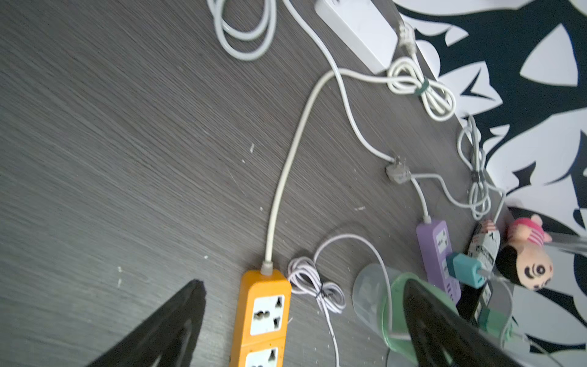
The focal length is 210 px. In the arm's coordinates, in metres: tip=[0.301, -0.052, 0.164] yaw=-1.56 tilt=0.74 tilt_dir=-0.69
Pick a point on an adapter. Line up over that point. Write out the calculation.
Adapter: at (266, 292)
Spot straight below the gripper: (229, 235)
Gap right in the image ≈ 0.031 m
Gap up in the image ≈ -0.052 m
Image right, in the arm's axes = (cos(yaw), sin(yaw)) = (cos(-1.56), sin(-1.56)) = (0.011, -1.000)
Image up, in the arm's axes = (-sin(yaw), cos(yaw)) = (1.000, 0.011)
Move = gap right · image right + gap up · image up = 0.031 · (0.011, -1.000) + (-0.052) · (1.000, 0.011) = (-0.052, -0.032) m
New position = tip + move = (0.301, -0.052) + (-0.052, -0.032) = (0.249, -0.084) m
Length of the move = √((-0.052)² + (-0.032)²) = 0.061 m
Lined up to begin with (within 0.02 m)? 0.061 ≥ 0.02, so no
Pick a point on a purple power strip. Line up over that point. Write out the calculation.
Purple power strip: at (435, 246)
Spot straight below the gripper: (229, 235)
Gap right in the image ≈ 0.349 m
Gap up in the image ≈ -0.048 m
Image right, in the arm's axes = (cos(yaw), sin(yaw)) = (cos(-1.56), sin(-1.56)) = (0.011, -1.000)
Image up, in the arm's axes = (-sin(yaw), cos(yaw)) = (1.000, 0.011)
Move = gap right · image right + gap up · image up = 0.349 · (0.011, -1.000) + (-0.048) · (1.000, 0.011) = (-0.044, -0.350) m
New position = tip + move = (0.301, -0.052) + (-0.044, -0.350) = (0.257, -0.402) m
Length of the move = √((-0.044)² + (-0.350)²) = 0.353 m
Lined up to begin with (within 0.02 m)? 0.353 ≥ 0.02, so no
